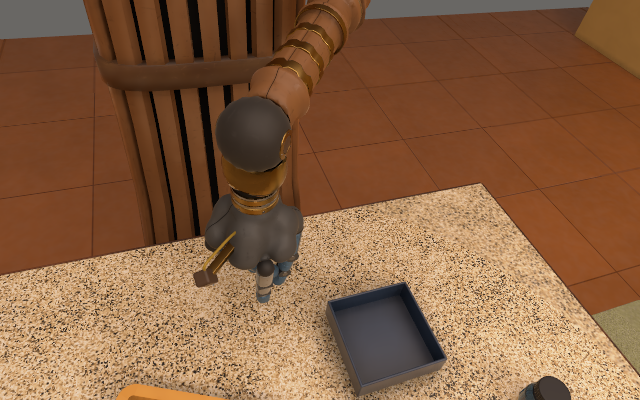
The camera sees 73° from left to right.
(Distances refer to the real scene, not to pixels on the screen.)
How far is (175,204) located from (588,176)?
83.99 inches

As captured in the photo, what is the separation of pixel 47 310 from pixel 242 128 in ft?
1.585

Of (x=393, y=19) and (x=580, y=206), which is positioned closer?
(x=580, y=206)

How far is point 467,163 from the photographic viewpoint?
2192 millimetres

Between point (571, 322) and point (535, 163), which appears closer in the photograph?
point (571, 322)

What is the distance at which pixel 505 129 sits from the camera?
2.435m

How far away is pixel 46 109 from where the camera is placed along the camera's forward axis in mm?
2166

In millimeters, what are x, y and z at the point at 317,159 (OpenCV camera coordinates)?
(-12, -198, 2102)

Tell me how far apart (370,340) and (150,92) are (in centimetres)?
56.7

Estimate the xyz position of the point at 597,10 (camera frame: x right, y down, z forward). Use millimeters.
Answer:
(2077, -1418, 3222)

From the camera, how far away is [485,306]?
0.748m

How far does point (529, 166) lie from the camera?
222.4cm

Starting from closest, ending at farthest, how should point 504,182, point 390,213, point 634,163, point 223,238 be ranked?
point 223,238 → point 390,213 → point 504,182 → point 634,163

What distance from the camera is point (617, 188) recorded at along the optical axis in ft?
7.117

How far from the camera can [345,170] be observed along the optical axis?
2.066 meters

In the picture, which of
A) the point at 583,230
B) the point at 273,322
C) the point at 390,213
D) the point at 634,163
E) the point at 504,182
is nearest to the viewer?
the point at 273,322

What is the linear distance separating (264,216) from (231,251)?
2.30 inches

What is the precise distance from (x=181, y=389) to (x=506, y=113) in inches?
97.09

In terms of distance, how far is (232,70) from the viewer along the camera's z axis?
75.0 centimetres

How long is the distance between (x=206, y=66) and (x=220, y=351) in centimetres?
46.3

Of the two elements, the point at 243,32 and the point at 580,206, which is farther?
the point at 580,206

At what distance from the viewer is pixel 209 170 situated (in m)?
0.911

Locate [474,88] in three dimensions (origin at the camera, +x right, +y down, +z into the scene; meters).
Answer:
(0.975, -0.703, 2.716)
